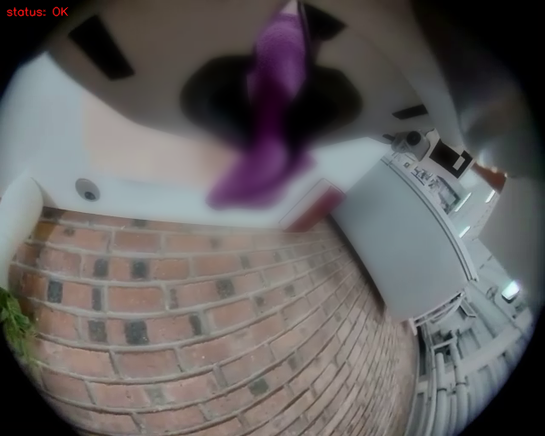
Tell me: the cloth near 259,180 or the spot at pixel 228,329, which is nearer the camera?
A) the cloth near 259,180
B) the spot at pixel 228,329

A

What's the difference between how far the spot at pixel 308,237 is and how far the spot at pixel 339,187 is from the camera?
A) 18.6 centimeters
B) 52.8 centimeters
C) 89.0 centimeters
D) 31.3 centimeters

A

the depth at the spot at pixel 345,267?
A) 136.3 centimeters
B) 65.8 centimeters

B

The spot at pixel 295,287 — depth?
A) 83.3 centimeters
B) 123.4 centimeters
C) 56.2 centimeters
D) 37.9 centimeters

D

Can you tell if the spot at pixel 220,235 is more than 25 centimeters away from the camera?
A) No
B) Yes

B

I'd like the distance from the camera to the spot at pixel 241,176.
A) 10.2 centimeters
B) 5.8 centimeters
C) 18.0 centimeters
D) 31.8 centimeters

A

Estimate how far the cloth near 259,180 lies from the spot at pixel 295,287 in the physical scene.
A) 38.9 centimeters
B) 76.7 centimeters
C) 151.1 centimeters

A

